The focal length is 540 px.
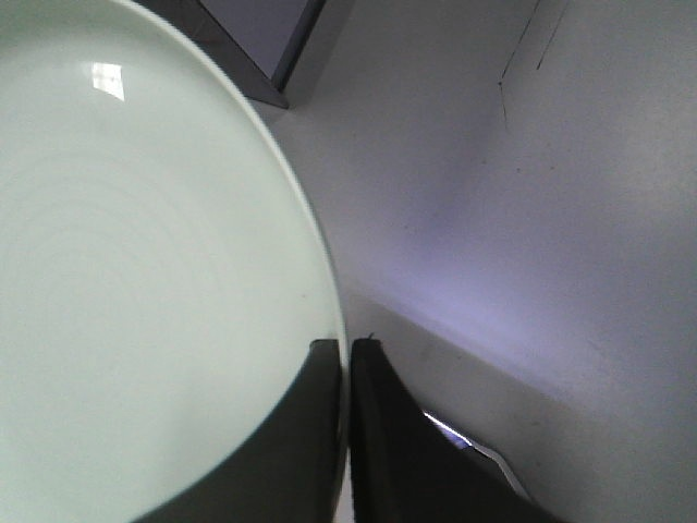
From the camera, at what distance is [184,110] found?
13.6 cm

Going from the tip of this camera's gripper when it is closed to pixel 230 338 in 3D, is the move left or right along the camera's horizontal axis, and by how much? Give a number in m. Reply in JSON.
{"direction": "left", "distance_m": 0.030}

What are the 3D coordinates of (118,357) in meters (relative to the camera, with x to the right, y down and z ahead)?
(-0.062, 0.031, 0.147)

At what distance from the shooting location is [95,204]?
147 millimetres

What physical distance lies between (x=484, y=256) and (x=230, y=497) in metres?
1.03

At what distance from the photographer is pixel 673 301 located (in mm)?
971

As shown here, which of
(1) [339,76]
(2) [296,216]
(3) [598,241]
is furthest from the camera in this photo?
(1) [339,76]

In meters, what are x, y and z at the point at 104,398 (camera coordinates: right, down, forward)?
(-0.067, 0.042, 0.149)

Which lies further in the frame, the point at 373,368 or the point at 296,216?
the point at 296,216

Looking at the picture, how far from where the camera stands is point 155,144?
14.0 centimetres

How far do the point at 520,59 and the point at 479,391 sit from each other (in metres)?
0.66

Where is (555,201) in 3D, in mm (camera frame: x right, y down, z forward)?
(389, -83, 1008)

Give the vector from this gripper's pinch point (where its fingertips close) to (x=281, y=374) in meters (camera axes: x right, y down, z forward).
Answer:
(-0.017, 0.002, 0.013)

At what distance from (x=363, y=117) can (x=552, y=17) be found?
0.42 meters

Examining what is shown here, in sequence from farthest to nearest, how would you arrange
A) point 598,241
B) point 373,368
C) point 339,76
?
point 339,76 > point 598,241 > point 373,368

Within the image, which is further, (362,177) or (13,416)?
(362,177)

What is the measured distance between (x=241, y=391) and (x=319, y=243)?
4.4 centimetres

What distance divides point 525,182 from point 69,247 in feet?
3.19

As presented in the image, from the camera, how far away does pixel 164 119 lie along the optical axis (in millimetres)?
138

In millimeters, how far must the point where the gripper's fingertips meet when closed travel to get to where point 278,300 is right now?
27

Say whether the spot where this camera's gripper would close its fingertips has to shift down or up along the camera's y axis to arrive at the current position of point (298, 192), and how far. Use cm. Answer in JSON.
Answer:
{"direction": "up", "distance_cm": 4.3}

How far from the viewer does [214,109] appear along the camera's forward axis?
133 mm

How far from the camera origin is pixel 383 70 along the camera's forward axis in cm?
110.9

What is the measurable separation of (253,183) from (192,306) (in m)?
0.04

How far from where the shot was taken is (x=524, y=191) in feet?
3.41

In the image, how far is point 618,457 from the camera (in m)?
0.98

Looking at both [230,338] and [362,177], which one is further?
[362,177]
